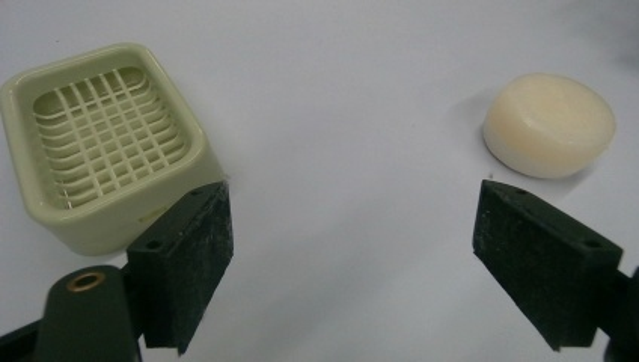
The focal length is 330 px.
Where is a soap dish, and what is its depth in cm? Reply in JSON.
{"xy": [112, 154], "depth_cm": 18.0}
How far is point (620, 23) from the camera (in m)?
0.306
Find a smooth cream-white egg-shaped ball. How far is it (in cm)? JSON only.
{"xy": [549, 124], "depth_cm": 18.2}
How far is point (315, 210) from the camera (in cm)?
18.4
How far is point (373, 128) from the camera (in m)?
0.220
